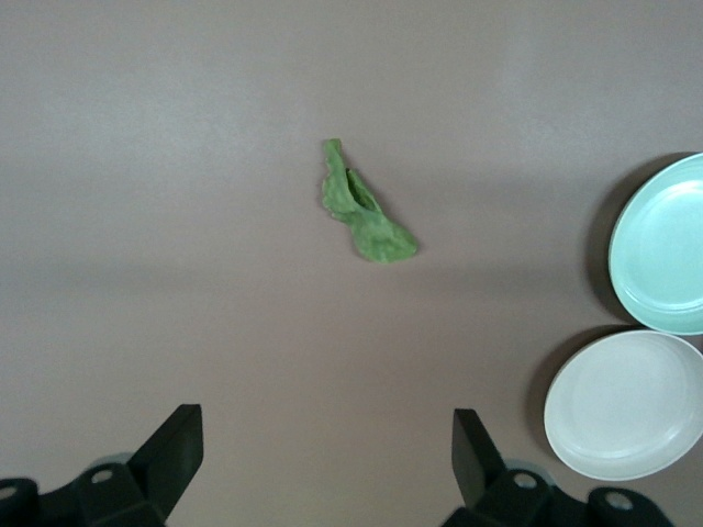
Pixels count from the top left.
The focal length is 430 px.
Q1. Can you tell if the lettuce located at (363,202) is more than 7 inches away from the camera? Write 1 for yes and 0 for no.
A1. 1

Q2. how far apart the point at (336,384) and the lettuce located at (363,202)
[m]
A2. 0.221 meters

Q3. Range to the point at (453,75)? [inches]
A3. 16.5 inches

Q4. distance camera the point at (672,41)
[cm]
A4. 41.4 centimeters

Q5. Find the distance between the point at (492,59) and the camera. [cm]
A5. 41.6 centimeters

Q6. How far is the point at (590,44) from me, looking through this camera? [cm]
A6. 41.4 centimeters

